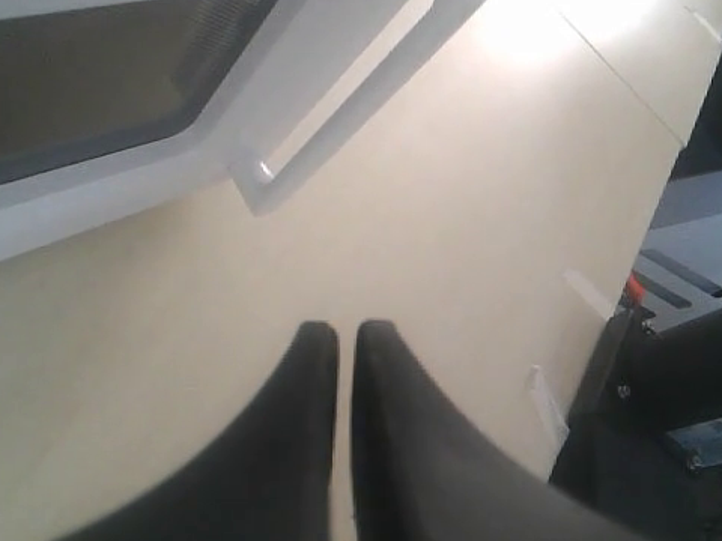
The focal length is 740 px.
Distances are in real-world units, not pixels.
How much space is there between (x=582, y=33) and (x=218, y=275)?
0.541m

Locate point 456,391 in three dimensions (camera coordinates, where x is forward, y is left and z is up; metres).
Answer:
(0.489, -0.062, -0.078)

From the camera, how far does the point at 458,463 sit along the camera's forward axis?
7.8 cm

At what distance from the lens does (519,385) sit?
1.704ft

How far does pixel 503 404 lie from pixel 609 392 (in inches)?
3.39

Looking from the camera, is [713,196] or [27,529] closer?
[27,529]

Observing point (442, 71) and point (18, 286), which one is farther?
point (442, 71)

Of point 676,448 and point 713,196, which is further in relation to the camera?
point 713,196

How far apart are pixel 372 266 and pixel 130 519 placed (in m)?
0.435

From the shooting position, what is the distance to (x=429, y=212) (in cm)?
54.8

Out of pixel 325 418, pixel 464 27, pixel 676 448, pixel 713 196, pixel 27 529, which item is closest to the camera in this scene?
pixel 325 418

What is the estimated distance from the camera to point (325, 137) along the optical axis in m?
0.351

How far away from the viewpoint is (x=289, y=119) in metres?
0.392

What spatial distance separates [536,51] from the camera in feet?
2.368

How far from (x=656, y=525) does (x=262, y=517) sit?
50.3 centimetres

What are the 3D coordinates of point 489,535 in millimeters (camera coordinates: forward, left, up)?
(63, -11, -22)

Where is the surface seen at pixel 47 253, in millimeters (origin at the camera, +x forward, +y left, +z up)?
(390, 164, 9)

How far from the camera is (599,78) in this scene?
0.759 meters

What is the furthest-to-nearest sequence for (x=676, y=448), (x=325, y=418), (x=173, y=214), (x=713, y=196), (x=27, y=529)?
(x=713, y=196) → (x=676, y=448) → (x=173, y=214) → (x=27, y=529) → (x=325, y=418)

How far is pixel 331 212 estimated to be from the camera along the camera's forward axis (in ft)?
1.639

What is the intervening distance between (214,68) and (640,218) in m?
0.488

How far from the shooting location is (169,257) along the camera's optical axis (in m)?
0.425
